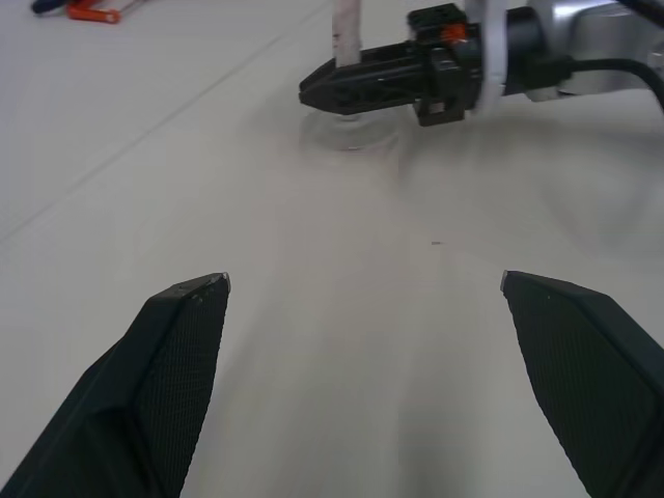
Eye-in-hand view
**Of the point at x=286, y=299 and the point at x=593, y=453, which lies nearer to the camera? Return JSON.**
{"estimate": "point at x=593, y=453"}

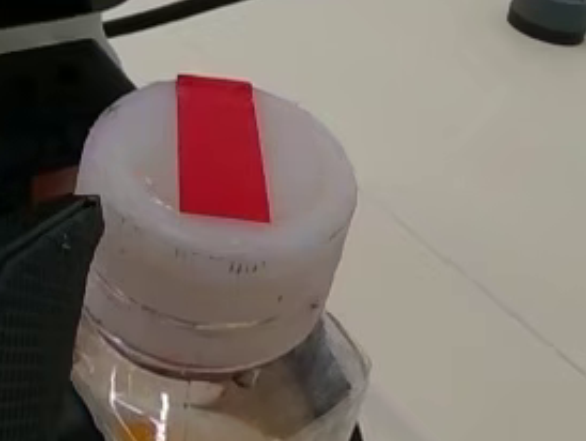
**Of the point at x=559, y=409 and the point at x=223, y=262, which lies nearer to the camera? Return JSON.**
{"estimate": "point at x=223, y=262"}

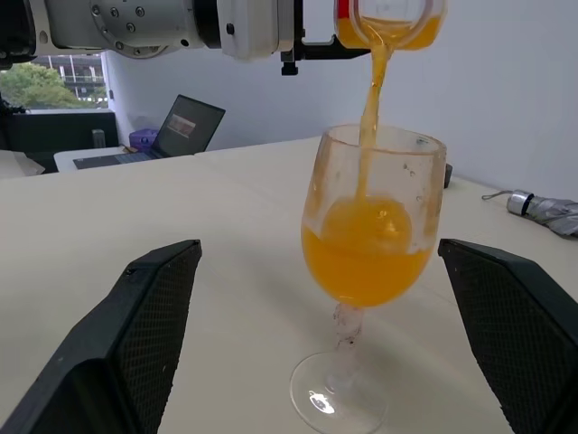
**Of the point at x=296, y=13 and the point at x=282, y=294, which lies nearer to the camera? Return JSON.**
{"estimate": "point at x=296, y=13"}

